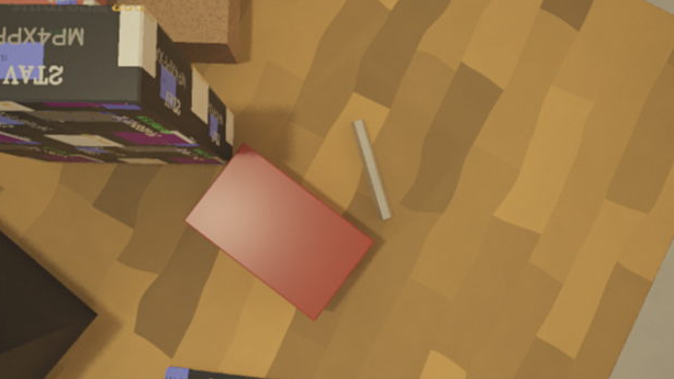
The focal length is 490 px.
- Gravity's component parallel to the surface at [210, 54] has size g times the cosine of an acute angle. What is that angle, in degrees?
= 0
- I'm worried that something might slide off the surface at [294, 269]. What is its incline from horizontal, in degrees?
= 0
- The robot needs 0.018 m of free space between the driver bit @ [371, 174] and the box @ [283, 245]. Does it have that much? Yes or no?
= no
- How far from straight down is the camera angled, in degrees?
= 4
